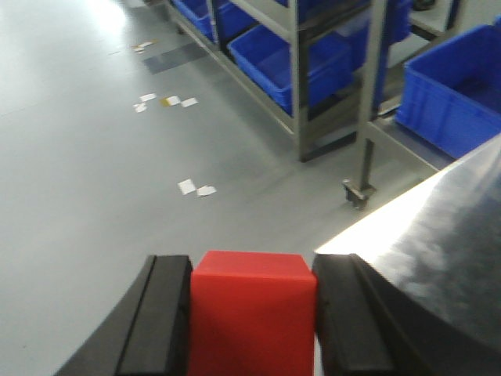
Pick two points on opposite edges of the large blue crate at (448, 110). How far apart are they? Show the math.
Real size ≈ 28.6 cm
Edge pixels: (448, 41), (448, 153)
Size in the image = 153 - 41 = 112 px
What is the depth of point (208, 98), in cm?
175.2
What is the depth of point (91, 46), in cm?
215.3
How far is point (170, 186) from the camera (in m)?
1.413
